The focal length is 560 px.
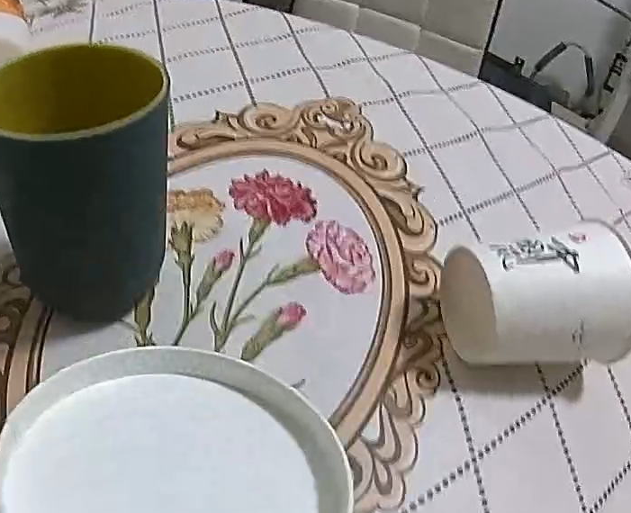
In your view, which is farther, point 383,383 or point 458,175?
point 458,175

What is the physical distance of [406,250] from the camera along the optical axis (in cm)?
30.5

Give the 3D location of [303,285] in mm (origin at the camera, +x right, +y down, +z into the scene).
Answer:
(-6, 14, 270)

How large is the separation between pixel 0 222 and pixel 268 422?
226 millimetres

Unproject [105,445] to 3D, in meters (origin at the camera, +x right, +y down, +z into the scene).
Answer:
(-0.037, 0.033, 0.090)

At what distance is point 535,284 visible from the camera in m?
0.231

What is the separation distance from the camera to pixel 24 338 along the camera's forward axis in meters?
0.216

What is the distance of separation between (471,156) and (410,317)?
0.569 ft

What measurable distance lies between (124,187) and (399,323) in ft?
0.482

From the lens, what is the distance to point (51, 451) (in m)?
0.086

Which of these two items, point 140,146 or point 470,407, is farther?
point 470,407

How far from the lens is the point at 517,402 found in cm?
25.4

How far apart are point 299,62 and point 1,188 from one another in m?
0.310

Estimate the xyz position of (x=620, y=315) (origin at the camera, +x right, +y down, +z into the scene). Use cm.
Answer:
(14.8, 1.8, 23.6)

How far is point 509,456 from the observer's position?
0.764 ft

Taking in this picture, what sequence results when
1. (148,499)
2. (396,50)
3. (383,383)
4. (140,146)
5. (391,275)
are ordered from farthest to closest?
(396,50)
(391,275)
(383,383)
(140,146)
(148,499)

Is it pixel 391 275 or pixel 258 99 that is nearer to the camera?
pixel 391 275

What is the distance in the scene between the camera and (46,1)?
0.475 m

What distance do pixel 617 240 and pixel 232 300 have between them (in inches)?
7.62

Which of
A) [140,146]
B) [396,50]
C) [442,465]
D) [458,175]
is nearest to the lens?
[140,146]

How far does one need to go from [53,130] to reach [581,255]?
0.771 feet

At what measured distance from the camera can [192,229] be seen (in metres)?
0.281

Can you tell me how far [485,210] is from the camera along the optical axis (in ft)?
1.153
